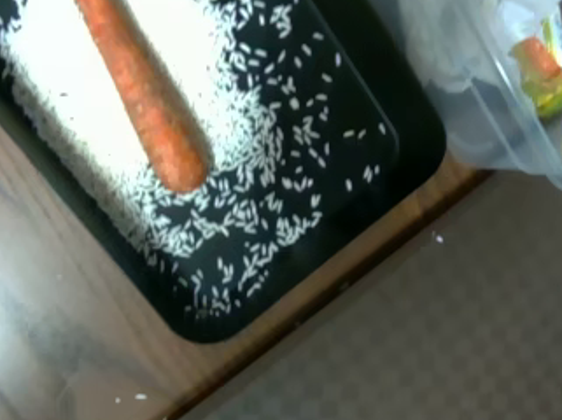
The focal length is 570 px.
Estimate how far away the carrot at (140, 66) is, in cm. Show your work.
True size ≈ 2.4 cm
Opposite edges: (113, 80), (156, 59)
Size in pixels = √((156 − 113)² + (80 − 59)²) = 48 px
Depth = focal length × true size ÷ size in pixels = 570 × 2.4 ÷ 48 = 28.5 cm
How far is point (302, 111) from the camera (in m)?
0.332
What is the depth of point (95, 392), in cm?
32.7
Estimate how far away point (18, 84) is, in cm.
29.2
